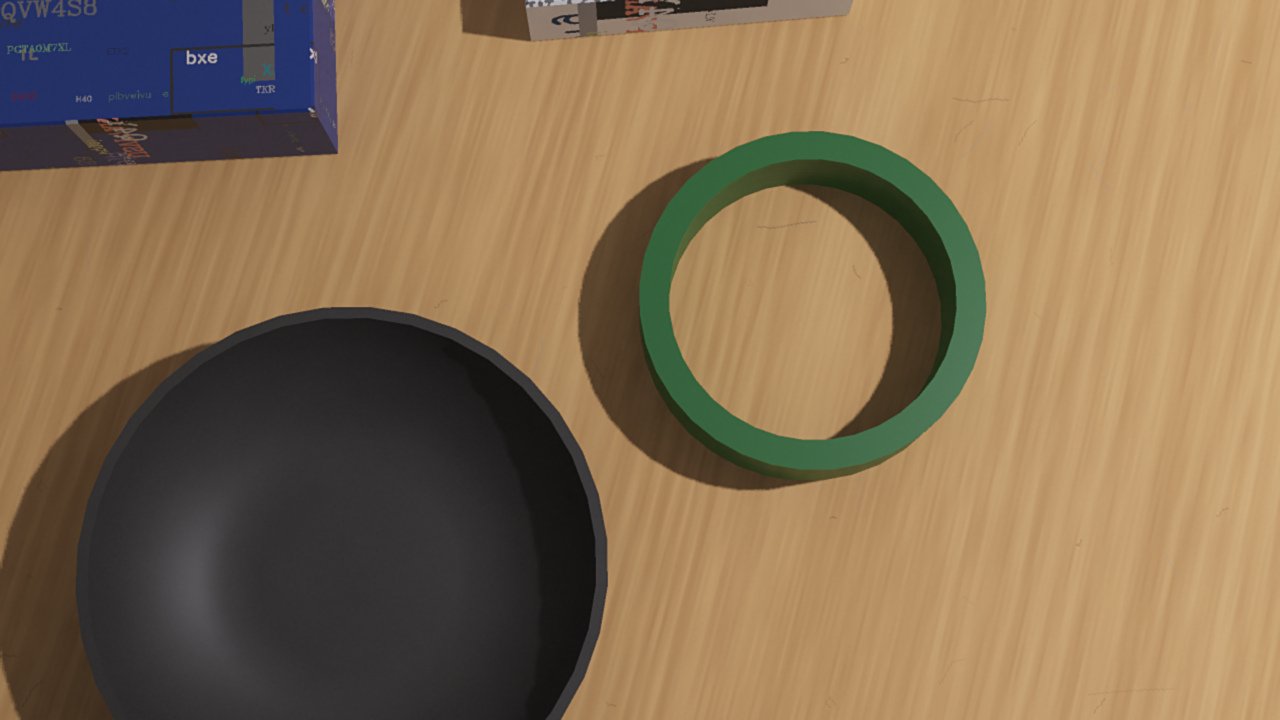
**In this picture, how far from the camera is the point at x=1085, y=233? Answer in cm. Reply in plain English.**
From where the picture was taken, the point at x=1085, y=233 is about 49.6 centimeters away.

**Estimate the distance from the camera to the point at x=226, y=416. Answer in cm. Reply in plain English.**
The photo places the point at x=226, y=416 at a depth of 47.0 centimeters.

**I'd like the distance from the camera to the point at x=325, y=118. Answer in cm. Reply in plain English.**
The point at x=325, y=118 appears at a camera distance of 47.9 centimeters.

